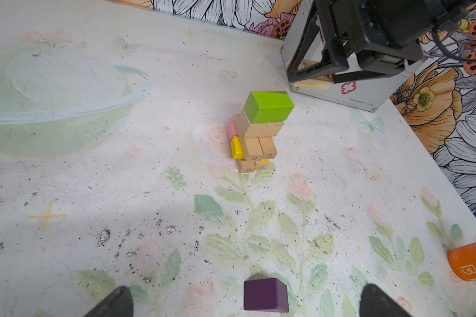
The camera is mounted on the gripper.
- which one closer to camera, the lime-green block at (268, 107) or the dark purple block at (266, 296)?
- The dark purple block
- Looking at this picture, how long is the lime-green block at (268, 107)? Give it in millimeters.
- Approx. 69 millimeters
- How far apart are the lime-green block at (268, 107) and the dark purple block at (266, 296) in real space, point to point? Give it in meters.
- Approx. 0.216 meters
